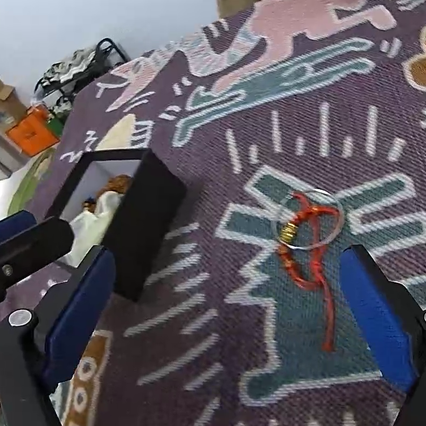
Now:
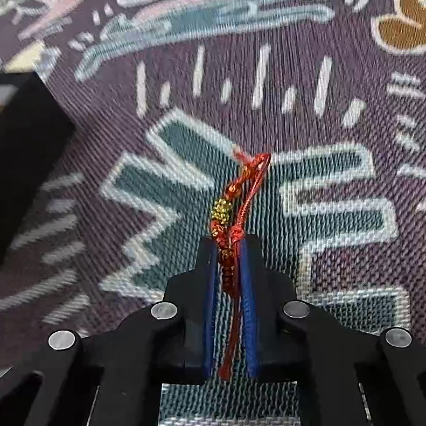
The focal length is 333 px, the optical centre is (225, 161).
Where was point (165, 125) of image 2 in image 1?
[258, 178]
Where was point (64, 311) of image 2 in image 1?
[198, 323]
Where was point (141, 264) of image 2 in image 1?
[255, 281]
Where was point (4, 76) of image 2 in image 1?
[119, 152]
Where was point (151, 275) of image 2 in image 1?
[264, 288]
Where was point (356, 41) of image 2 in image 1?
[394, 86]
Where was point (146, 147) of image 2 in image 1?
[247, 197]
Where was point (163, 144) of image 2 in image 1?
[259, 193]
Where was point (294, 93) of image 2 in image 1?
[351, 140]
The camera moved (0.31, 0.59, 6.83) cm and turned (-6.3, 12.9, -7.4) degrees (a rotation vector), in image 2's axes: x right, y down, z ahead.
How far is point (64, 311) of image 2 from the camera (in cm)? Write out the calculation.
Match in image 1: (198, 323)
Lens distortion: too large to triangulate
Estimated depth ≈ 14.6 cm
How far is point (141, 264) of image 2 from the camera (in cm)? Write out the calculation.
Match in image 1: (255, 281)
Lens distortion: too large to triangulate
Estimated depth ≈ 15.4 cm
